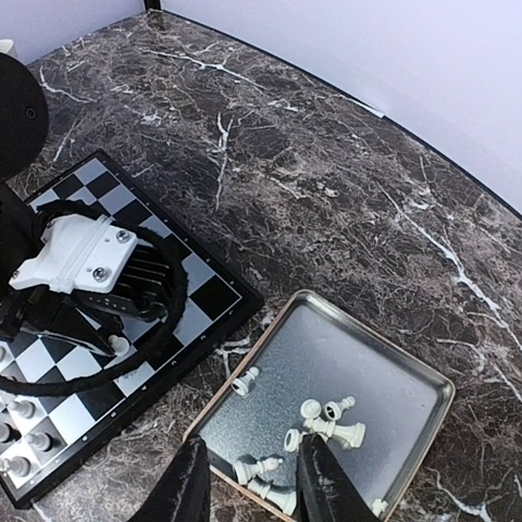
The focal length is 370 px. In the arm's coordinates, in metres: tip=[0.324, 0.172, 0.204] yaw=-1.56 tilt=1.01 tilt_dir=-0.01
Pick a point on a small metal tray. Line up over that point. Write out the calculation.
Small metal tray: pixel (317, 352)
Going straight down, the gripper lands at: (247, 463)
Gap right in the picture ≈ 0.058 m
Gap up in the picture ≈ 0.091 m
Picture right, in the arm's axes = (cos(yaw), sin(yaw)) = (cos(-1.56), sin(-1.56)) = (0.011, -1.000)
Picture up, in the arm's axes = (-sin(yaw), cos(yaw)) = (1.000, 0.011)
Move = gap right * picture right + gap up * picture up = 0.058 * (0.011, -1.000) + 0.091 * (1.000, 0.011) = (0.092, -0.057) m
Goal = tip + move = (0.324, 0.172) + (0.092, -0.057) = (0.416, 0.115) m
Distance to move = sqrt(0.092^2 + (-0.057)^2) = 0.108 m
Lined up to begin with (within 0.02 m)? 0.108 >= 0.02, so no
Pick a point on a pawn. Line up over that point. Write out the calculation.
Pawn: pixel (282, 499)
Going straight down, the gripper lands at: (247, 463)
Gap right in the picture ≈ 0.025 m
Gap up in the picture ≈ -0.028 m
Picture right, in the arm's axes = (cos(yaw), sin(yaw)) = (cos(-1.56), sin(-1.56)) = (0.011, -1.000)
Picture up, in the arm's axes = (-sin(yaw), cos(yaw)) = (1.000, 0.011)
Move = gap right * picture right + gap up * picture up = 0.025 * (0.011, -1.000) + (-0.028) * (1.000, 0.011) = (-0.028, -0.025) m
Goal = tip + move = (0.324, 0.172) + (-0.028, -0.025) = (0.296, 0.147) m
Distance to move = sqrt((-0.028)^2 + (-0.025)^2) = 0.038 m
Lined up to begin with (within 0.02 m)? 0.038 >= 0.02, so no
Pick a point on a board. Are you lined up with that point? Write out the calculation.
Board: pixel (82, 421)
Going straight down, the gripper lands at: (247, 463)
Gap right in the picture ≈ -0.132 m
Gap up in the picture ≈ 0.023 m
Picture right, in the arm's axes = (cos(yaw), sin(yaw)) = (cos(-1.56), sin(-1.56)) = (0.011, -1.000)
Picture up, in the arm's axes = (-sin(yaw), cos(yaw)) = (1.000, 0.011)
Move = gap right * picture right + gap up * picture up = -0.132 * (0.011, -1.000) + 0.023 * (1.000, 0.011) = (0.022, 0.132) m
Goal = tip + move = (0.324, 0.172) + (0.022, 0.132) = (0.346, 0.304) m
Distance to move = sqrt(0.022^2 + 0.132^2) = 0.134 m
Lined up (within 0.02 m)? 0.134 >= 0.02, so no
